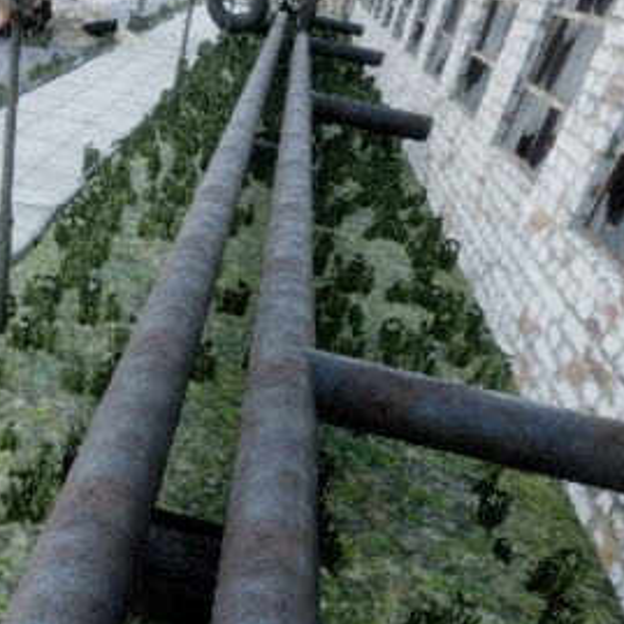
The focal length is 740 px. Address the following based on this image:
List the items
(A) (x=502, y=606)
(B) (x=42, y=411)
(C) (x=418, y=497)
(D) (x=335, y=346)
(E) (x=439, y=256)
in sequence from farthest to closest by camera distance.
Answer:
(E) (x=439, y=256) → (D) (x=335, y=346) → (C) (x=418, y=497) → (B) (x=42, y=411) → (A) (x=502, y=606)

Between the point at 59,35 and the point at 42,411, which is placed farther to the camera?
the point at 59,35

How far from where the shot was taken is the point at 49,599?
3.20 meters

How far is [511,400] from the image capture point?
6.54 m

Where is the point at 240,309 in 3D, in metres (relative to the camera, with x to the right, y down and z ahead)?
(-0.97, 0.00, 9.60)

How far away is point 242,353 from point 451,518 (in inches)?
120

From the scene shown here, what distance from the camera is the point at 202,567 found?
4.75m

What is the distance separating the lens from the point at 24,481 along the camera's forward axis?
16.8 feet

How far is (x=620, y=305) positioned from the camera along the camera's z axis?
8151 millimetres

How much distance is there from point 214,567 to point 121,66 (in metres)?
22.1

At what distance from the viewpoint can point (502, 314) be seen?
11.1m

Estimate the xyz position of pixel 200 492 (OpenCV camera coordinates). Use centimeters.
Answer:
(-97, 157, 623)

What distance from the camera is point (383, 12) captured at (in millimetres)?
34814

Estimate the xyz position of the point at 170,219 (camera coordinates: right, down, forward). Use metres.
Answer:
(-2.32, -1.46, 11.99)

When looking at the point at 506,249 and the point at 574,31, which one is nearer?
the point at 506,249

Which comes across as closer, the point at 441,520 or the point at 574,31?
the point at 441,520

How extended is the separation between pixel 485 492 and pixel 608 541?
43.2 inches

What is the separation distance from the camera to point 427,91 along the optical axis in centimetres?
2062

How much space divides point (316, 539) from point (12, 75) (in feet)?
16.3

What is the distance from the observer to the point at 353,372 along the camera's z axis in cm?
628

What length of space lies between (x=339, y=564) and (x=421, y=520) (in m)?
1.13

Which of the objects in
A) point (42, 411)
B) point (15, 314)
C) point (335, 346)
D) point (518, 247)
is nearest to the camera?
point (42, 411)

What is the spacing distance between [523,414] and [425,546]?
1355 millimetres
